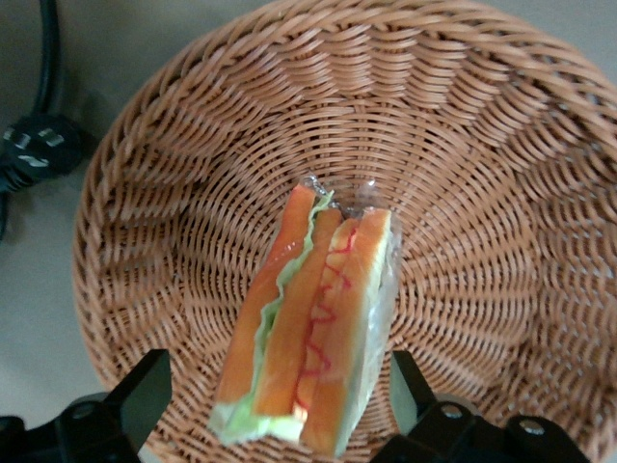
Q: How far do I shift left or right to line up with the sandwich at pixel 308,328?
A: 1.1 cm right
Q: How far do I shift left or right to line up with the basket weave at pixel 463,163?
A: 9.3 cm right
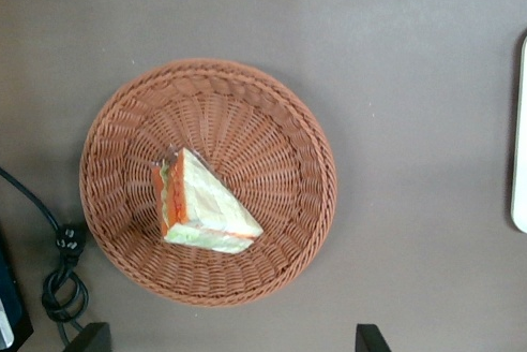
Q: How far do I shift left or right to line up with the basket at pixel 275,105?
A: 2.3 cm right
